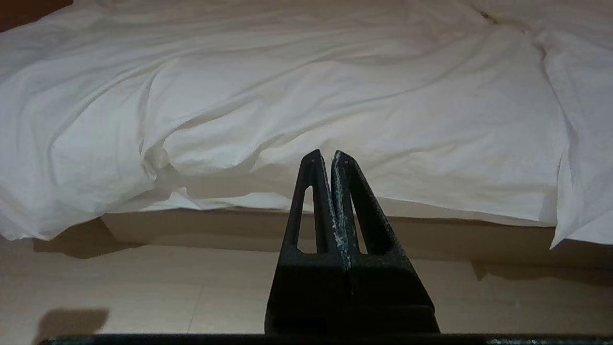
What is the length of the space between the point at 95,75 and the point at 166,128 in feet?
0.673

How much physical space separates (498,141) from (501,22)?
45.6 centimetres

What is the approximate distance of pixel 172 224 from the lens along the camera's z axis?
3.089 feet

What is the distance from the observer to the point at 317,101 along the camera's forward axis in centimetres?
55.8

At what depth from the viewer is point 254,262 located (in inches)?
39.01

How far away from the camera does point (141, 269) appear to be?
96.7cm

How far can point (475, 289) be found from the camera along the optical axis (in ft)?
3.011

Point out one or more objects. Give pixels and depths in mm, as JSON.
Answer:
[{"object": "duvet", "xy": [297, 96], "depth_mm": 567}, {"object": "bed", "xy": [430, 234], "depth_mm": 893}, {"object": "floor", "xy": [144, 282], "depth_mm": 935}]

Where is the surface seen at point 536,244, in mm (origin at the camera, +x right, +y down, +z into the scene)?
(653, 202, 877)

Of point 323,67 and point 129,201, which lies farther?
point 129,201

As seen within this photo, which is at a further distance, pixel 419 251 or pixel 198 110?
pixel 419 251

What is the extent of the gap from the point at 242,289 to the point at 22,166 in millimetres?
610

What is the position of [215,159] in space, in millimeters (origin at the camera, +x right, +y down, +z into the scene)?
(-170, -27, 568)

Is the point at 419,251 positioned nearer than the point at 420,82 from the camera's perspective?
No

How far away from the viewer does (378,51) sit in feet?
2.127

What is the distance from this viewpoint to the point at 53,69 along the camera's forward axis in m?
0.618

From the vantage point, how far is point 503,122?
0.542 m

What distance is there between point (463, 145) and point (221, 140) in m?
0.434
